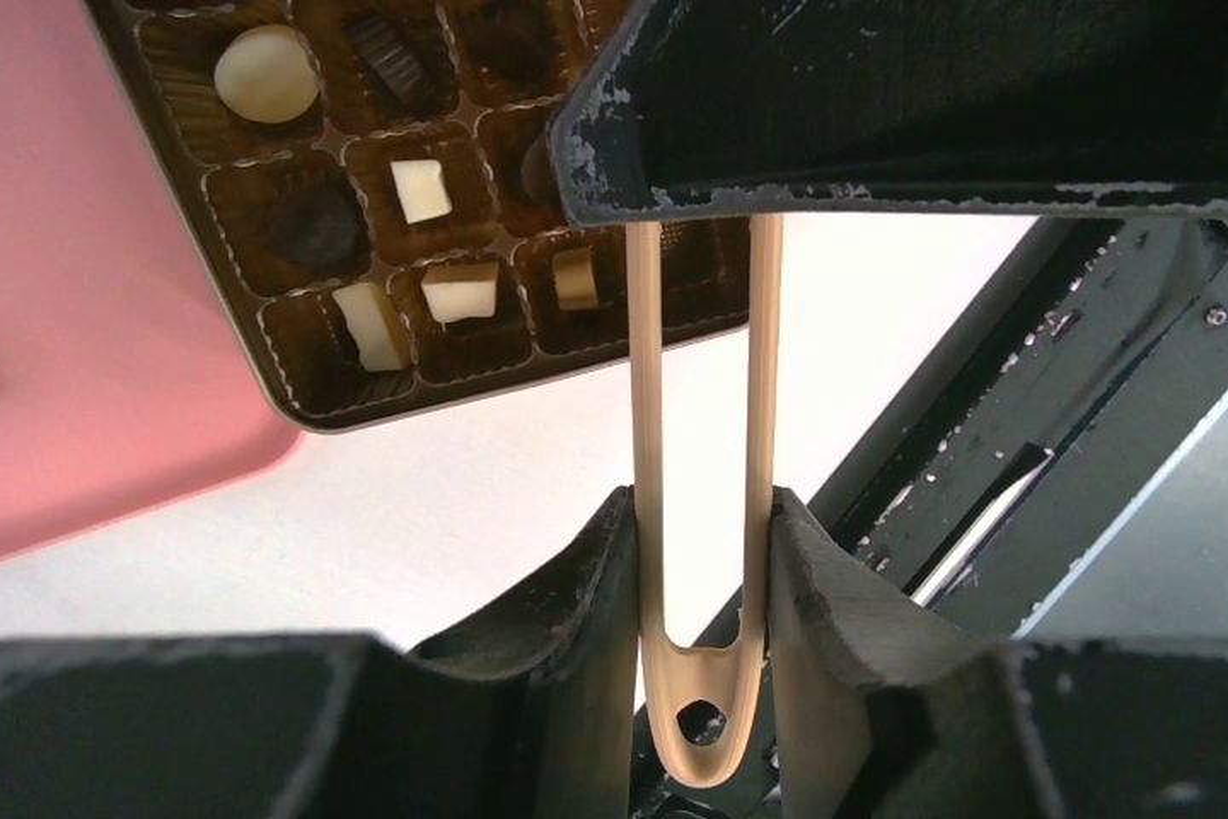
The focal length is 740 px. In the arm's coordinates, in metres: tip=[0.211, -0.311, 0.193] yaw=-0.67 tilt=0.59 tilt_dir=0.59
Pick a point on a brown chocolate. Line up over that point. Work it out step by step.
Brown chocolate: at (526, 43)
Spot straight below the gripper: (638, 355)
Error right in the picture ≈ -0.033 m
Error up in the picture ≈ 0.104 m
Picture right, in the arm's axes = (cos(yaw), sin(yaw)) = (cos(-0.67), sin(-0.67)) = (0.784, -0.621)
Picture up, in the arm's axes = (-sin(yaw), cos(yaw)) = (0.621, 0.784)
Move = error right × picture right + error up × picture up = -0.033 × (0.784, -0.621) + 0.104 × (0.621, 0.784) = (0.039, 0.102) m
Goal = tip + move = (0.211, -0.311) + (0.039, 0.102) = (0.250, -0.209) m
Distance to move = √(0.039² + 0.102²) = 0.109 m
Lined up already (within 0.02 m)? 0.109 ≥ 0.02, so no
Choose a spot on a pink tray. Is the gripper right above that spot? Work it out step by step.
Pink tray: at (128, 417)
Spot straight below the gripper: (638, 355)
Error right in the picture ≈ -0.200 m
Error up in the picture ≈ -0.028 m
Picture right, in the arm's axes = (cos(yaw), sin(yaw)) = (cos(-0.67), sin(-0.67)) = (0.784, -0.621)
Picture up, in the arm's axes = (-sin(yaw), cos(yaw)) = (0.621, 0.784)
Move = error right × picture right + error up × picture up = -0.200 × (0.784, -0.621) + (-0.028) × (0.621, 0.784) = (-0.174, 0.102) m
Goal = tip + move = (0.211, -0.311) + (-0.174, 0.102) = (0.037, -0.209) m
Distance to move = √((-0.174)² + 0.102²) = 0.202 m
Lined up (within 0.02 m)? 0.202 ≥ 0.02, so no
